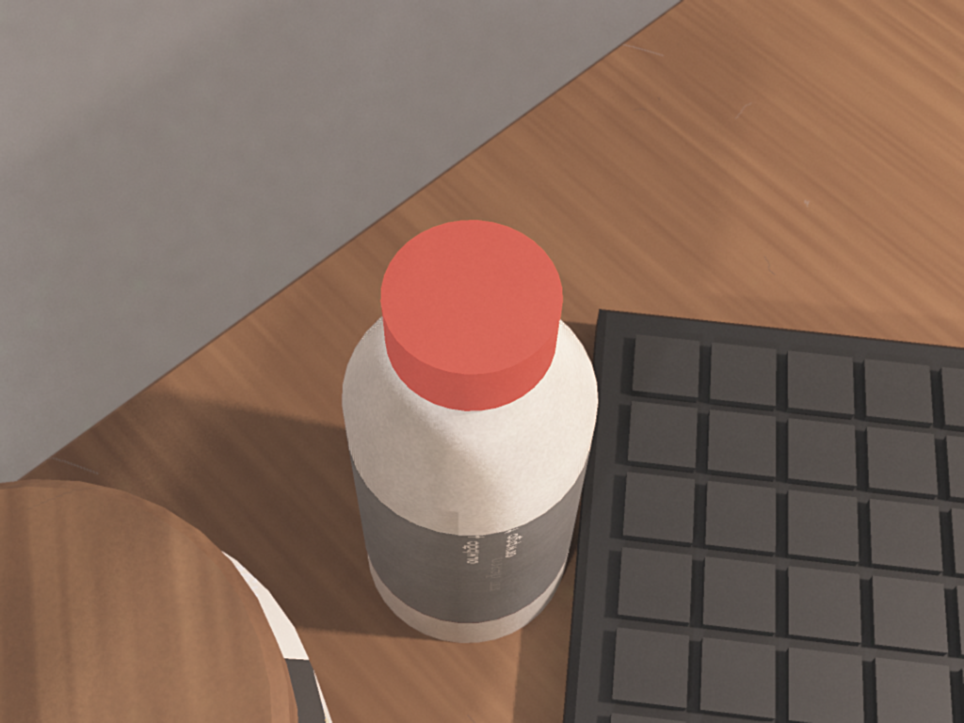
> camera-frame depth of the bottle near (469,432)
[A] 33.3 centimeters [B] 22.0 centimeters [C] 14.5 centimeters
B
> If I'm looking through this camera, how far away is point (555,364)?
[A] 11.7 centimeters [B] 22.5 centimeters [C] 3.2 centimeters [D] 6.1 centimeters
B
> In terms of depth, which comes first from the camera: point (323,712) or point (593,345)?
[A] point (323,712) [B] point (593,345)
A
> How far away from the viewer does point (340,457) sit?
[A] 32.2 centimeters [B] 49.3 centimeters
A
